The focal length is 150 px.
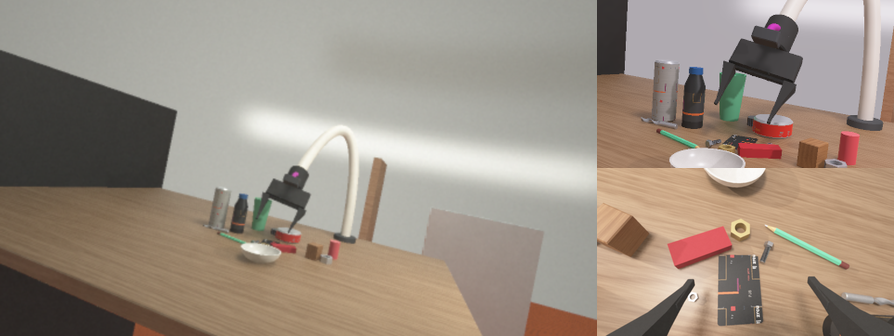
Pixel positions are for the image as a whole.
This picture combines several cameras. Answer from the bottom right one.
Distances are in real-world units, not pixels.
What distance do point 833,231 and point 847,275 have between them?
7.4 centimetres

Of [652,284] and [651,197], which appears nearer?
[652,284]

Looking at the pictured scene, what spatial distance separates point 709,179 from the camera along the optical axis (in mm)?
240

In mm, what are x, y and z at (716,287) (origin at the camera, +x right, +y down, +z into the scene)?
(-35, 44, 183)

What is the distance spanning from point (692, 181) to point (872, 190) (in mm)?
343

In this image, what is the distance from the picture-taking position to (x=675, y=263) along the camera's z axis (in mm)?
170

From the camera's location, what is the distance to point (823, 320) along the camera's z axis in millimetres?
189

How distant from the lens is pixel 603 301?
0.523 ft

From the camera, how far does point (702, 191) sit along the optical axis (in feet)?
0.753

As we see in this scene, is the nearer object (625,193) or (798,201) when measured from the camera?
(625,193)

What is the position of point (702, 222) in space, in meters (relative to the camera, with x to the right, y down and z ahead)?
(-0.061, -0.042, 0.211)

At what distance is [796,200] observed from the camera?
0.253m

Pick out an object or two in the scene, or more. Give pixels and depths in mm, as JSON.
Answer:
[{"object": "bolt", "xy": [765, 253], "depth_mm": 199}, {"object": "nut", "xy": [690, 294], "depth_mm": 171}, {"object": "pencil", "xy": [809, 247], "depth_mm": 215}, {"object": "block", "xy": [699, 247], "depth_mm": 181}, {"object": "card", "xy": [739, 290], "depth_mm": 185}]

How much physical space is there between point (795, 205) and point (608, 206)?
9.76 inches

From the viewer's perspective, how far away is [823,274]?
21.2cm

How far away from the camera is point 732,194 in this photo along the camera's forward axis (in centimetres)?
23.7

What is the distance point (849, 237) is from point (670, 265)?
0.898 feet

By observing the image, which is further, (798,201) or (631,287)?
(798,201)
